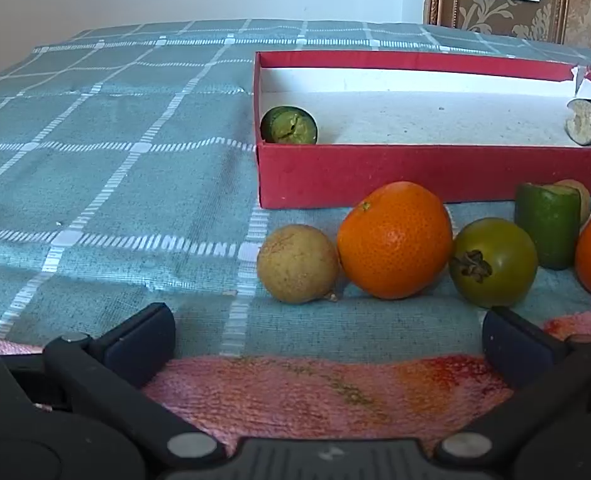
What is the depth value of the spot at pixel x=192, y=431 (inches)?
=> 2.7
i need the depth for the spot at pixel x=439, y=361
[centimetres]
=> 13.5
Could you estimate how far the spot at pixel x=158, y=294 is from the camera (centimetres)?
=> 17.4
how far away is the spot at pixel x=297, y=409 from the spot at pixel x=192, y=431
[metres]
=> 0.051
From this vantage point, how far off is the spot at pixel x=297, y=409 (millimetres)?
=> 114
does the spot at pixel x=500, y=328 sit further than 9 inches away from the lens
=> No
